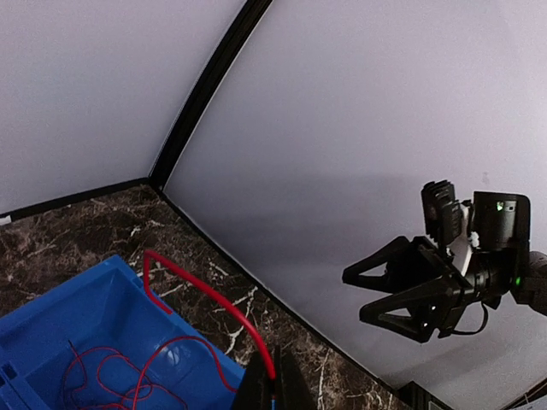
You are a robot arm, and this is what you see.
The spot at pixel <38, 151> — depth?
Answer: 0.317 meters
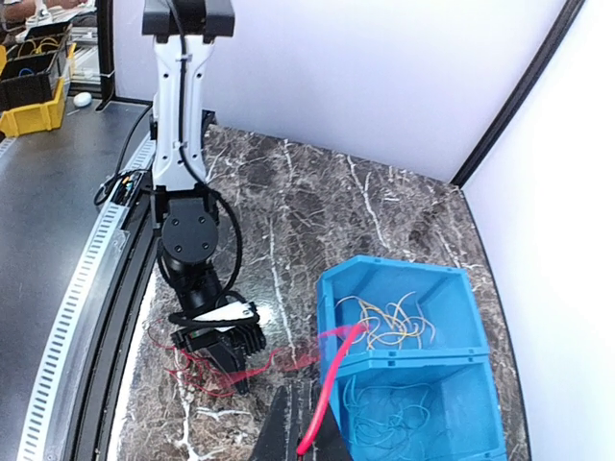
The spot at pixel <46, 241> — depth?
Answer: 0.447 meters
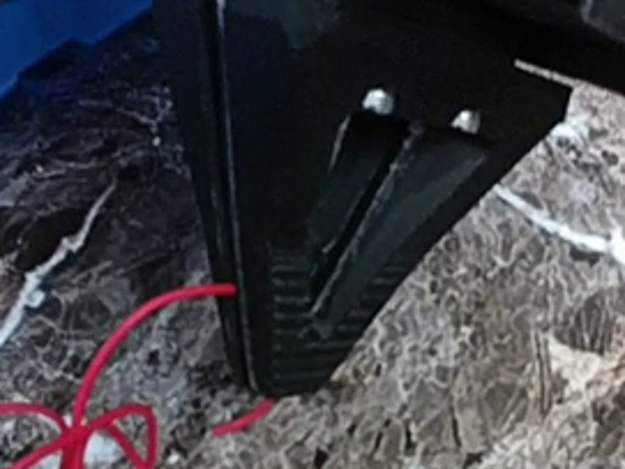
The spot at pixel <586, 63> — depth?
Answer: 0.124 meters
